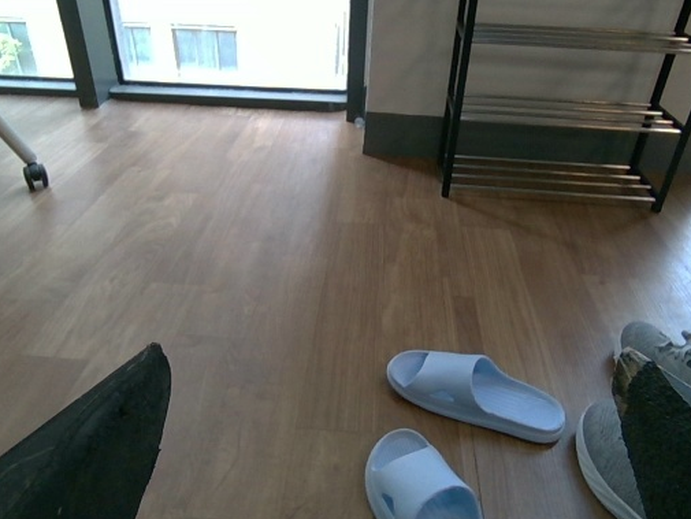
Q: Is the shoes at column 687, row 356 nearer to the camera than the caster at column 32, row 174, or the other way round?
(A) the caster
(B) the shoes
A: B
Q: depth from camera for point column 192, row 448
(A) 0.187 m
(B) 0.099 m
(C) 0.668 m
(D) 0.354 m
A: C
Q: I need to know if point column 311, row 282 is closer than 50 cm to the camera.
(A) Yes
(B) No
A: B
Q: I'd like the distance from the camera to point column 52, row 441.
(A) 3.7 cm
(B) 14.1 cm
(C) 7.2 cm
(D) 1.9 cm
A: C
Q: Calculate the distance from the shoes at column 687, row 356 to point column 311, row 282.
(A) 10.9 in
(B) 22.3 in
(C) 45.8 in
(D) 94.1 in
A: B
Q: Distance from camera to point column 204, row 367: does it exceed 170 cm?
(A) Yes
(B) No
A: B
